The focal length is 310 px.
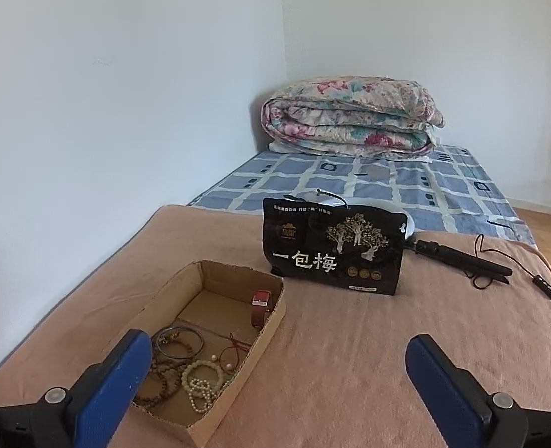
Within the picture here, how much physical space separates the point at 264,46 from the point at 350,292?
1.244m

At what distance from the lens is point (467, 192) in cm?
88.9

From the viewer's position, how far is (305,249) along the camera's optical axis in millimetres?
510

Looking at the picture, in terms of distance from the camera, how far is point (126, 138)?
64.8cm

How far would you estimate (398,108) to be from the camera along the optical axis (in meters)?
1.045

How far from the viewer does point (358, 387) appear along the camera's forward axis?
334 mm

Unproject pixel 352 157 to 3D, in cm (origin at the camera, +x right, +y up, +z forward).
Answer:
(31.3, 27.2, 120.9)

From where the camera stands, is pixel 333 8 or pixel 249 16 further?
pixel 333 8

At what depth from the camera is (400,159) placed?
1164 mm

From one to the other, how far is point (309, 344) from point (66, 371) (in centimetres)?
38.1

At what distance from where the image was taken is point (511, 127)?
1282mm

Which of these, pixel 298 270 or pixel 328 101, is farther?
pixel 328 101

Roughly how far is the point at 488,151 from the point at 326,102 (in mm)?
1031

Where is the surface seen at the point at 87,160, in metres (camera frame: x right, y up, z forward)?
(-0.393, 0.139, 0.550)

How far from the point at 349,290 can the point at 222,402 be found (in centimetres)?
29.3

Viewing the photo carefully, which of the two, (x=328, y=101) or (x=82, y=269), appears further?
(x=328, y=101)

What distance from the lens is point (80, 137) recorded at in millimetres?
521
